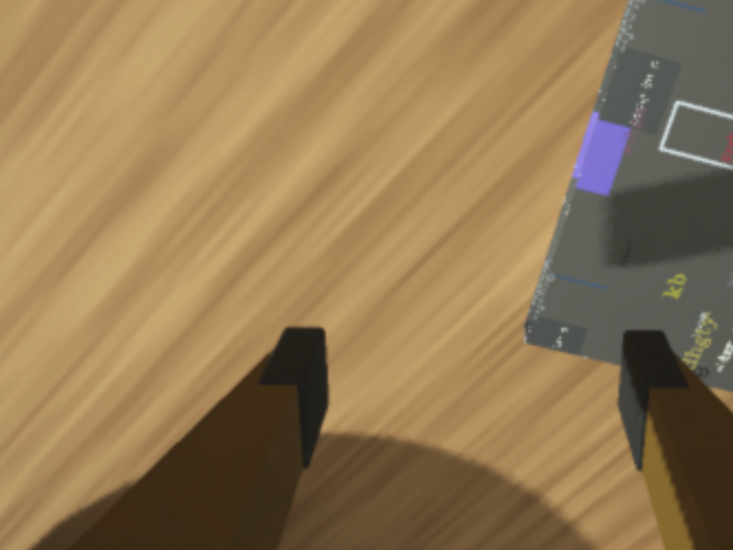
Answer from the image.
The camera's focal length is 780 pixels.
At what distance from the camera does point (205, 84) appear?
Maybe 21.6 centimeters.

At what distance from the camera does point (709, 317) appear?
Maybe 21.2 centimeters.

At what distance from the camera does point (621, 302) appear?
Maybe 21.4 centimeters.

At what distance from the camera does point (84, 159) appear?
Maybe 23.0 centimeters.

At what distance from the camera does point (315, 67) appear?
Maybe 20.9 centimeters.

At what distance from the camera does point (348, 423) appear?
Maybe 25.7 centimeters.

